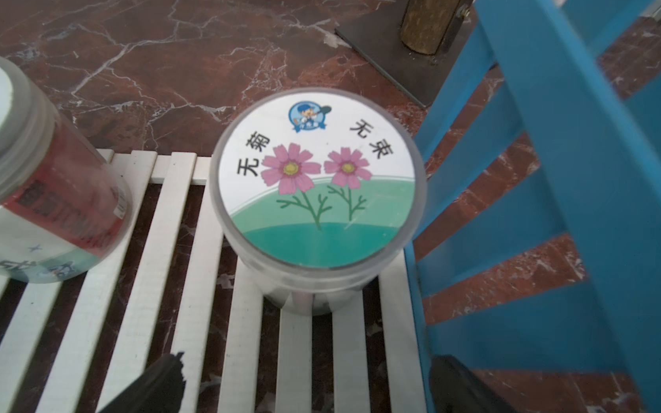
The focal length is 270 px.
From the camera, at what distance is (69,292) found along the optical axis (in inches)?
5.98

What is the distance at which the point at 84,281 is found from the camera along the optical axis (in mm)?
150

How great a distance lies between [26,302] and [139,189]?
0.088m

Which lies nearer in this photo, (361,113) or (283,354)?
(361,113)

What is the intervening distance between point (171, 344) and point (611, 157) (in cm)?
19.4

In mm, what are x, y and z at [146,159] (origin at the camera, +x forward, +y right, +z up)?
(195, -144, 34)

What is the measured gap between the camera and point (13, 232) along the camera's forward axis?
0.342 feet

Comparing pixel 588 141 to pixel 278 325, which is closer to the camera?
pixel 588 141

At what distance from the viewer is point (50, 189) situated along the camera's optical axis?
11.1 centimetres

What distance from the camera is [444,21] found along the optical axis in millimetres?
285

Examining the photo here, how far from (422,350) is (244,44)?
0.323m

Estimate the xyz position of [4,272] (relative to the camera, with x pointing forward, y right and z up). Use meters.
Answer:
(0.123, -0.173, -0.032)

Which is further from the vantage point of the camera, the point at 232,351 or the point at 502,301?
the point at 502,301

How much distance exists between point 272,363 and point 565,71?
0.572 feet

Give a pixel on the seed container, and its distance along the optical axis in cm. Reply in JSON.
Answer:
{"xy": [319, 180], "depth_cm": 10.1}

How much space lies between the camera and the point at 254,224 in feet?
0.297

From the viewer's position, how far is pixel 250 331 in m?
0.151

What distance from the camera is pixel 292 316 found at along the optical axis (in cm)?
15.7
